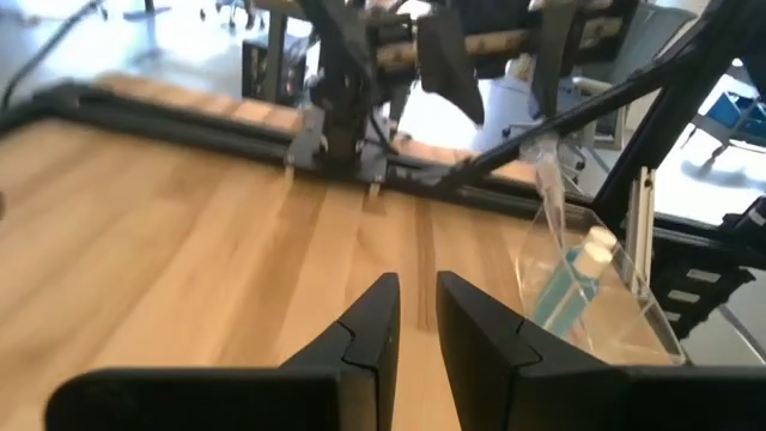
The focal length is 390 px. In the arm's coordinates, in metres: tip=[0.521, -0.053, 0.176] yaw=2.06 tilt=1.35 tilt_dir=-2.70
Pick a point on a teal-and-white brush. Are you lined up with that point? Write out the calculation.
Teal-and-white brush: at (573, 278)
Spot straight below the gripper: below the picture
Gap right in the picture ≈ 0.164 m
Gap up in the picture ≈ 0.152 m
Picture right, in the arm's axes = (cos(yaw), sin(yaw)) = (cos(2.06), sin(2.06)) = (-0.470, 0.883)
Picture up, in the arm's axes = (-sin(yaw), cos(yaw)) = (-0.883, -0.470)
Move = gap right * picture right + gap up * picture up = 0.164 * (-0.470, 0.883) + 0.152 * (-0.883, -0.470) = (-0.211, 0.073) m
Goal = tip + move = (0.521, -0.053) + (-0.211, 0.073) = (0.310, 0.020) m
Distance to move = sqrt((-0.211)^2 + 0.073^2) = 0.223 m
Lined up (within 0.02 m)? 0.223 >= 0.02, so no
